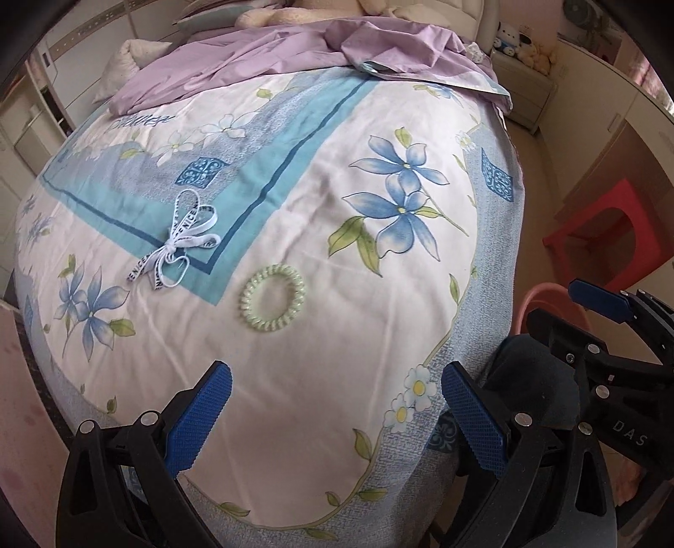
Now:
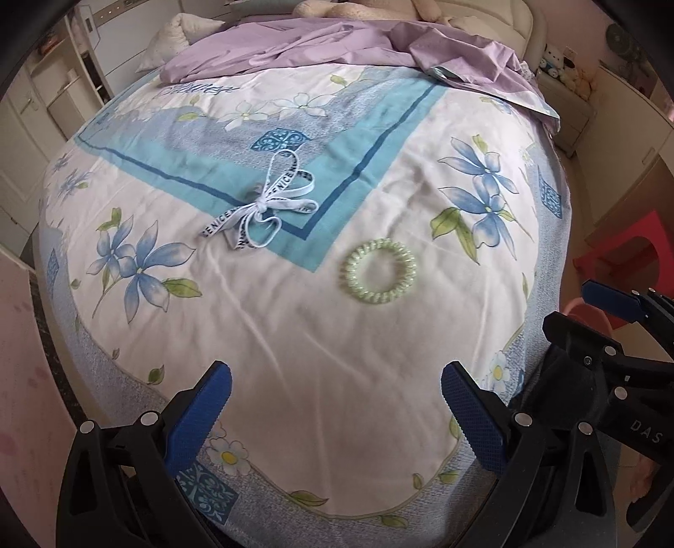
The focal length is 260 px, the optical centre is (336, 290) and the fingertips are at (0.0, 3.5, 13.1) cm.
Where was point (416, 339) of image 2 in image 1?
[307, 364]
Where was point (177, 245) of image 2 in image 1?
[115, 289]
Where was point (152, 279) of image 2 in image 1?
[100, 321]
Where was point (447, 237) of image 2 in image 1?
[345, 251]
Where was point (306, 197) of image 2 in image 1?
[209, 232]
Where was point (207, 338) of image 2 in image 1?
[142, 371]
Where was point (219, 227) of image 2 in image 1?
[139, 272]
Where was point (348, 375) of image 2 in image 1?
[246, 401]
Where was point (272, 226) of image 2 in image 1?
[183, 264]
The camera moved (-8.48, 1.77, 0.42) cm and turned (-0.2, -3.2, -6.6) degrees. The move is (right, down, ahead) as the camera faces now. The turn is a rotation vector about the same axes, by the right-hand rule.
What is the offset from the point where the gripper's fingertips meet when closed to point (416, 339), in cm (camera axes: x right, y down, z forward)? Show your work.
In image 1: (307, 364)
Lens distortion: small
Corrected for the turn = (307, 364) rotated by (0.2, 3.2, 6.6) degrees = (313, 360)
Parallax in x = 313 - 416 = -103 px
Pixels from centre = 313 - 336 = -23 px
Depth = (focal length * move right - pixels from centre * move ahead) / parallax = (260 * (-8.48) - (-23) * 0.42) / (-103) = (-2204.8 - (-9.66)) / (-103) = -2195.14 / (-103) = 21.3 cm
Right of the camera: about 6.9 cm
Down from the camera: about 4.2 cm
Offset = (right, down, depth) - fingertips = (6.9, 4.2, 21.3) - (0.0, 3.5, 13.1) = (6.9, 0.7, 8.2) cm
Is that point where the fingertips would close? no
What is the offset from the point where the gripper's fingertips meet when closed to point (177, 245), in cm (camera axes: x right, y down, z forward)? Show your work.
In image 1: (115, 289)
Lens distortion: too large to triangulate
Depth: about 26.0 cm
Right of the camera: about -18.7 cm
Down from the camera: about -5.3 cm
Offset = (right, down, depth) - fingertips = (-18.7, -5.3, 26.0) - (0.0, 3.5, 13.1) = (-18.7, -8.8, 12.9) cm
Is that point where the fingertips would close? no
